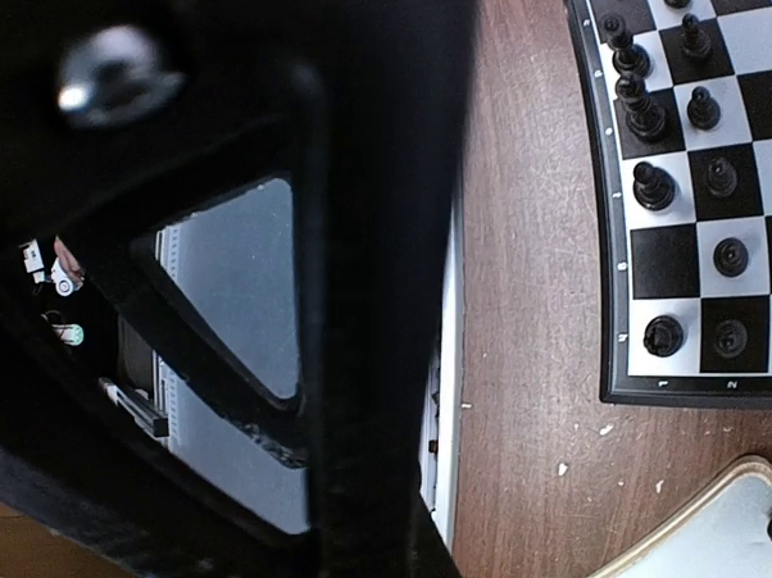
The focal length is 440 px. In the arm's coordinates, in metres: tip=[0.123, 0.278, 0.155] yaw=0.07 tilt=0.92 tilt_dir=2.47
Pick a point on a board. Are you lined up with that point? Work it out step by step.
Board: pixel (659, 269)
Where the gripper would land if lowered straight down: (579, 403)
Error right in the picture ≈ 0.047 m
Error up in the picture ≈ 0.060 m
Picture right, in the arm's axes = (cos(yaw), sin(yaw)) = (cos(0.07), sin(0.07)) = (0.998, 0.070)
Picture up, in the arm's axes = (-sin(yaw), cos(yaw)) = (-0.070, 0.998)
Move = error right · picture right + error up · picture up = 0.047 · (0.998, 0.070) + 0.060 · (-0.070, 0.998) = (0.043, 0.063) m
New position = tip + move = (0.123, 0.278) + (0.043, 0.063) = (0.166, 0.341) m
Length of the move = √(0.043² + 0.063²) = 0.076 m
Lined up (within 0.02 m)? 0.076 ≥ 0.02, so no
